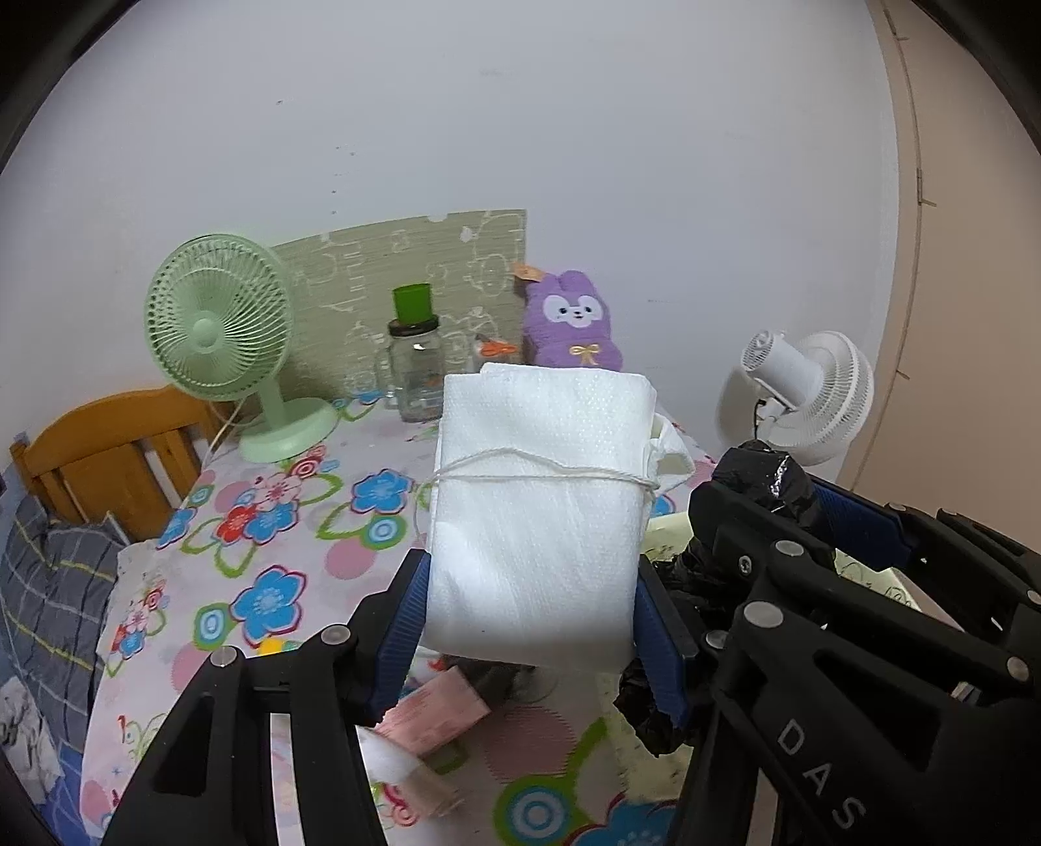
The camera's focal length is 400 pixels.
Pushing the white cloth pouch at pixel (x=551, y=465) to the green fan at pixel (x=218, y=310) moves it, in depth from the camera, farther
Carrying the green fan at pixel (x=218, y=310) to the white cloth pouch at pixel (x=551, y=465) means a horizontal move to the right in the frame.
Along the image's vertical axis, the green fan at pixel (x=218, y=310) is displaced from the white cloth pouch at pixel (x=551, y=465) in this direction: up.
